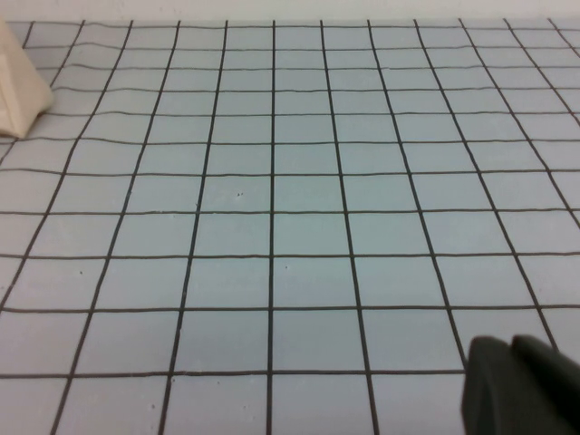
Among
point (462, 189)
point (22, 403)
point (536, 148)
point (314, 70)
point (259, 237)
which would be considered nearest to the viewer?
point (22, 403)

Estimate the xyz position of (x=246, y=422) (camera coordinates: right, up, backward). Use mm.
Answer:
(-24, -109, -312)

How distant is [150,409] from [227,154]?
25.1cm

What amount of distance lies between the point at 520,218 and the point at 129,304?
307 millimetres

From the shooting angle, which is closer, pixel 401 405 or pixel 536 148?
pixel 401 405

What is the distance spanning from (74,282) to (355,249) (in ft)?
0.66

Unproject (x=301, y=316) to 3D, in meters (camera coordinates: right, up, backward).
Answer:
(0.009, -0.058, -0.365)

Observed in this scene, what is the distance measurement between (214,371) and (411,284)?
15.0cm

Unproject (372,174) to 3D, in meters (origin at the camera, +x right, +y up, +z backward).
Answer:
(0.073, 0.048, -0.481)

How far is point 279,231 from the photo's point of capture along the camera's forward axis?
42.4cm

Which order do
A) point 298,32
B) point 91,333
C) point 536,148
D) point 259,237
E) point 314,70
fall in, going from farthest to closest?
point 298,32, point 314,70, point 536,148, point 259,237, point 91,333

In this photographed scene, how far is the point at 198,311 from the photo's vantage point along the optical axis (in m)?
0.37

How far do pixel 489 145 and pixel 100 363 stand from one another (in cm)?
38.7

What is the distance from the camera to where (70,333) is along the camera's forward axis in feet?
1.16

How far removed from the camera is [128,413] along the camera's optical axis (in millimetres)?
315

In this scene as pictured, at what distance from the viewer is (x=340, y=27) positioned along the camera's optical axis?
0.70 m

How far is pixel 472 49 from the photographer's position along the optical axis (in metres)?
0.67

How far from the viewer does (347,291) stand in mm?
382

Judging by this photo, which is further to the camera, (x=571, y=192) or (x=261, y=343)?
(x=571, y=192)

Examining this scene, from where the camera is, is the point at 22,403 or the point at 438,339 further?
the point at 438,339

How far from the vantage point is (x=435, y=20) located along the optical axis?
72.6 centimetres

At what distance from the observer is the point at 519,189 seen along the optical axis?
470 mm

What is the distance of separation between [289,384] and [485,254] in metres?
0.18
